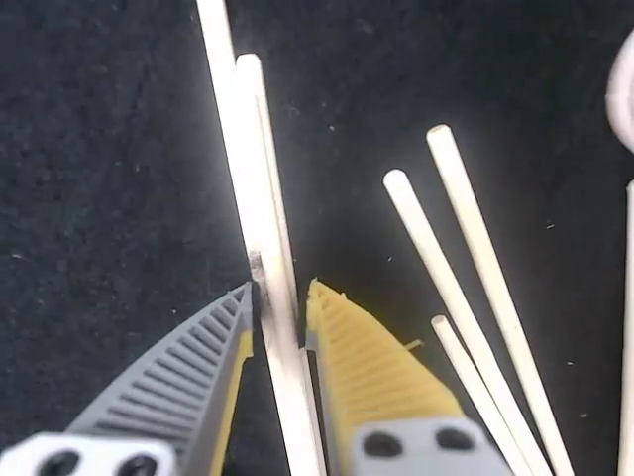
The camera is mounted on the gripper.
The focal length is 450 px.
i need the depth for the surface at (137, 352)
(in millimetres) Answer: 128 millimetres
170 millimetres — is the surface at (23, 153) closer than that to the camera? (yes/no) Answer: yes
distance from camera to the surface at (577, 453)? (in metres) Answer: 0.147 metres
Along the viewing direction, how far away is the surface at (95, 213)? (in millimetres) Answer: 114 millimetres
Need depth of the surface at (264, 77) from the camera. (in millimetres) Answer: 106 millimetres
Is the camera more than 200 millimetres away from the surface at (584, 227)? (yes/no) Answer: no
